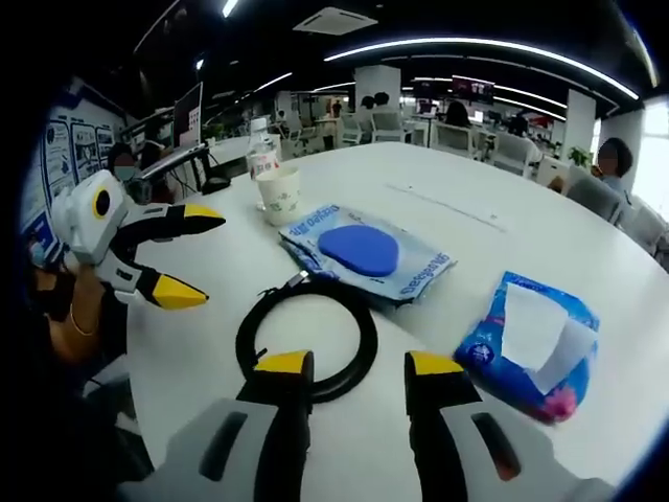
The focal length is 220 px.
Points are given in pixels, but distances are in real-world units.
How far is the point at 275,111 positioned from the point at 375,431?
5.766m

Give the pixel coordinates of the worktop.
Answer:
[544,241]

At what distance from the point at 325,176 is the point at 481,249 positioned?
0.445 metres

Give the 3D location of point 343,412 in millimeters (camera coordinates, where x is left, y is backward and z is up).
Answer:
(4, -132, -118)

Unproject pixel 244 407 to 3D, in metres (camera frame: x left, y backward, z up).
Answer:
(0.037, -0.056, -0.053)

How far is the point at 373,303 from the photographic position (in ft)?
0.720

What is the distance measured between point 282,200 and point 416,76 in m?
5.299

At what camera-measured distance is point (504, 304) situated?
0.445 feet

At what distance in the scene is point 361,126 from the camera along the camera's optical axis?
3.026m

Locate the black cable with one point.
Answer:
(306,338)

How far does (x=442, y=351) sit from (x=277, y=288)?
17.7cm

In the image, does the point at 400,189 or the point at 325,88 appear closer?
the point at 400,189

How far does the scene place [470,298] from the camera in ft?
0.705

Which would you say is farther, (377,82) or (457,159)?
(377,82)

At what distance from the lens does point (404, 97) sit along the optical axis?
3957 millimetres

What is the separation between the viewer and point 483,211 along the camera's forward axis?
1.270 feet

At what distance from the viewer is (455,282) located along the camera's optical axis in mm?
237

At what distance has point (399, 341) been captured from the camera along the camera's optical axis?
0.182 meters

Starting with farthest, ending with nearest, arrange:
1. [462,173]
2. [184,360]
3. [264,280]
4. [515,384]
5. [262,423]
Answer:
[462,173] > [264,280] > [184,360] > [515,384] > [262,423]
